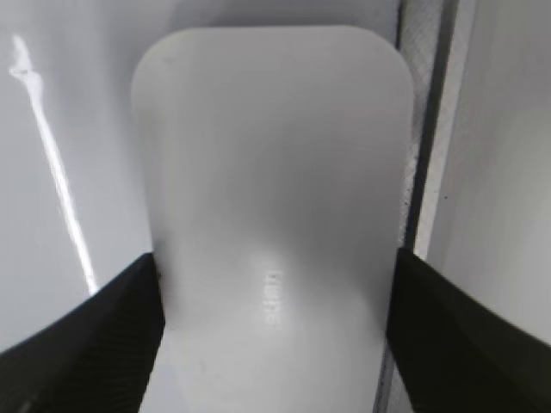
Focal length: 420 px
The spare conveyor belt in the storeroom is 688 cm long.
What's the camera depth reading for the spot at [271, 172]? Answer: 9.8cm.
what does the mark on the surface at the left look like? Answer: It's a thin, bright white streak running at a slant.
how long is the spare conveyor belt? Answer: The spare conveyor belt is 688 cm long.
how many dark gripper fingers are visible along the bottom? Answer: Two
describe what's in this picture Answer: A blurry close-up of a pale grey, rounded-corner object between two dark gripper fingers, with grey surfaces behind it.
How far is the spot at [271, 172] located from the spot at [430, 15]? Answer: 6.0cm.
Quick one: depth of the spot at [330, 296]? Answer: 11.0cm.
